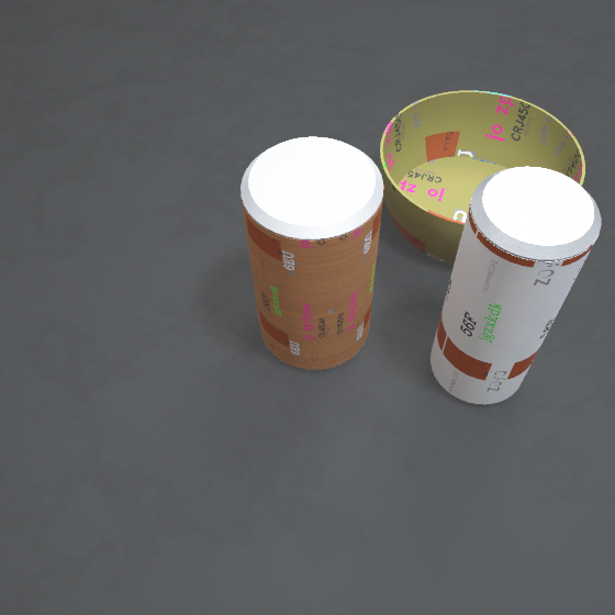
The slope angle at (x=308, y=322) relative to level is 90 degrees.
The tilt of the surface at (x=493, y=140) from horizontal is 72 degrees.
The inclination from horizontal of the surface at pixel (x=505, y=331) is 90 degrees.
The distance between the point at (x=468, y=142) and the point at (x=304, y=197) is 23 centimetres.
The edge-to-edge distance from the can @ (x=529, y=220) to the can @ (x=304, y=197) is 4 centimetres.
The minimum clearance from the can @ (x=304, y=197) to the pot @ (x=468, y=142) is 5 centimetres.
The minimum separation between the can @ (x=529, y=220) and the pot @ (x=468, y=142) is 4 centimetres.
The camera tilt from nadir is 35 degrees.
